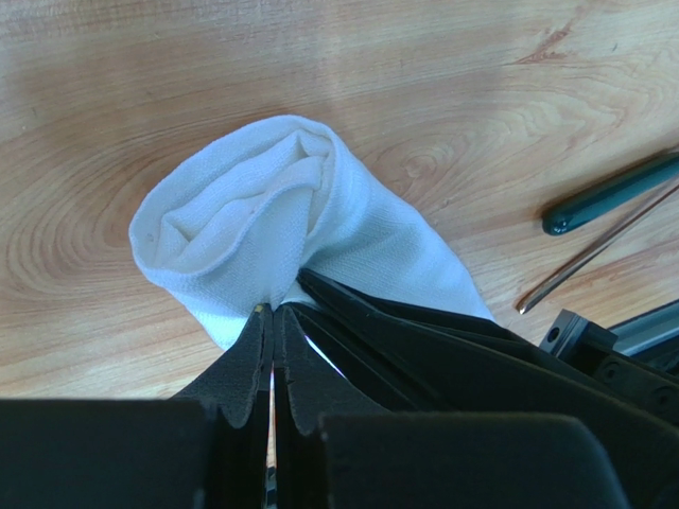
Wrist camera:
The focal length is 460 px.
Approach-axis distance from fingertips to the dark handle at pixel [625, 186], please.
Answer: The approach depth from the fingertips to the dark handle at pixel [625, 186] is about 8.9 centimetres.
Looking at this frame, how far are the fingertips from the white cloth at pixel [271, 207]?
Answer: The Euclidean distance from the gripper fingertips to the white cloth at pixel [271, 207] is 3.6 centimetres.
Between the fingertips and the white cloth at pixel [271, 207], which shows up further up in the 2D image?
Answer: The white cloth at pixel [271, 207] is further up in the 2D image.
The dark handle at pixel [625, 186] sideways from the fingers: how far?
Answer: Compared with the fingertips, the dark handle at pixel [625, 186] sits off to the side by 17.1 centimetres to the right.
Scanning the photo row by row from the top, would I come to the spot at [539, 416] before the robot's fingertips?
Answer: No.
